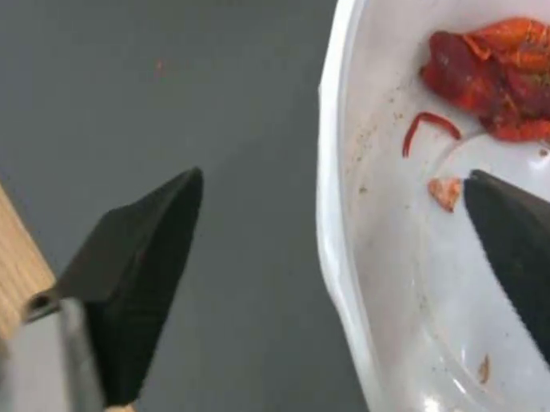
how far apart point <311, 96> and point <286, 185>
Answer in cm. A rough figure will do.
4cm
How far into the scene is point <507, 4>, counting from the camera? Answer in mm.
188mm
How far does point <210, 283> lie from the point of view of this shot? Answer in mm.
182mm
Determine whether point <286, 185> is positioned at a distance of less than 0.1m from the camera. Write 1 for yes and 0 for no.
0
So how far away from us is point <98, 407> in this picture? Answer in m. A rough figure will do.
0.08m
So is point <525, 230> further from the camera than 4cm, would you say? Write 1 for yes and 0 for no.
1
